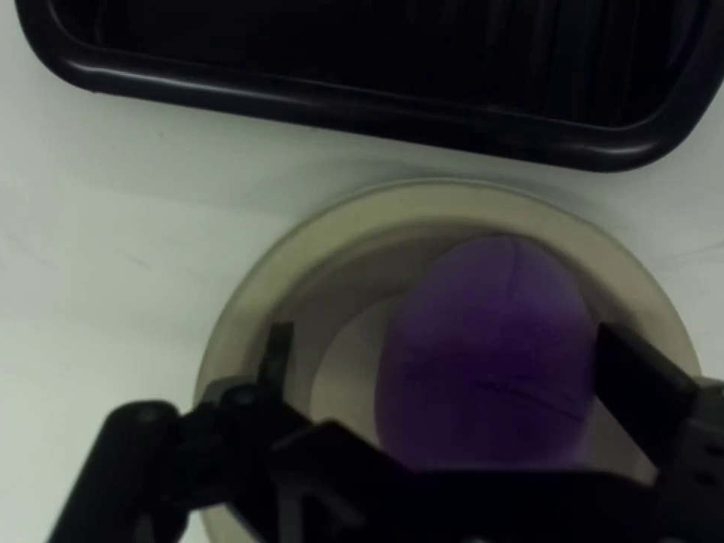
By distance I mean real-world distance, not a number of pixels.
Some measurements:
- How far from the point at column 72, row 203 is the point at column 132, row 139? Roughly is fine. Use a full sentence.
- The point at column 132, row 139 and the point at column 72, row 203 sit about 3 cm from each other.
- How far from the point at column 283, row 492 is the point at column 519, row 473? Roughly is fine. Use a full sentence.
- The point at column 519, row 473 and the point at column 283, row 492 sit about 4 cm from each other.
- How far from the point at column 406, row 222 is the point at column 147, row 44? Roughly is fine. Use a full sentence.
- The point at column 147, row 44 and the point at column 406, row 222 sit about 12 cm from each other.
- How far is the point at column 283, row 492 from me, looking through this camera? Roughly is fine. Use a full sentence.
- The point at column 283, row 492 is at a depth of 10 cm.
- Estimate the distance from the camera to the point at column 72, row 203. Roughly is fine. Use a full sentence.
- The distance between the lens and the point at column 72, row 203 is 21 cm.
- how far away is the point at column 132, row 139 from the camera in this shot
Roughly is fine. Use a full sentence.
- The estimated depth of the point at column 132, row 139 from the camera is 21 cm.
